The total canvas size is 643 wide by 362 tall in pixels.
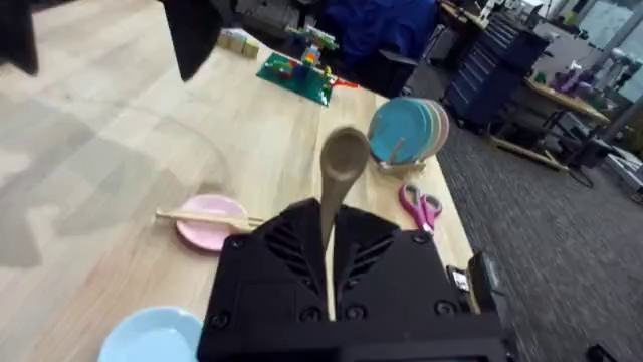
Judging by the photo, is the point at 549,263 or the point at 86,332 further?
the point at 549,263

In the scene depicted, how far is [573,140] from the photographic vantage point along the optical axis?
3.949 m

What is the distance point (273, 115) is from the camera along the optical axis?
2.126 feet

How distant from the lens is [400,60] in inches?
64.15

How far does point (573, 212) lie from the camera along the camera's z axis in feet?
10.281

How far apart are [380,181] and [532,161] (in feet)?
12.320

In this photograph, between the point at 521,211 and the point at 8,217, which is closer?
the point at 8,217

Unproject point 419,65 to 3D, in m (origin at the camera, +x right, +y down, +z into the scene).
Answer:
(1.239, -1.458, 4.867)

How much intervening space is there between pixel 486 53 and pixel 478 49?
7.95 inches

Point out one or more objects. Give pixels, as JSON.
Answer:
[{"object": "wooden spoon", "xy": [343, 160]}]

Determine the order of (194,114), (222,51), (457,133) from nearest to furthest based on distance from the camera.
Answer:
(194,114), (222,51), (457,133)

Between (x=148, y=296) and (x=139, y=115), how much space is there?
28.0 cm

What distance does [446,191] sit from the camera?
68.0 centimetres

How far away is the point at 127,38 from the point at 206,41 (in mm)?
454

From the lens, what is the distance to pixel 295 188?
1.682 feet

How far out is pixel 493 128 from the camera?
3862mm

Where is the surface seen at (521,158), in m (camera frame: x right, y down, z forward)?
(1.981, -0.177, 3.711)

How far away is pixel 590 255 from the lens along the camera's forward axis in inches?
103.89
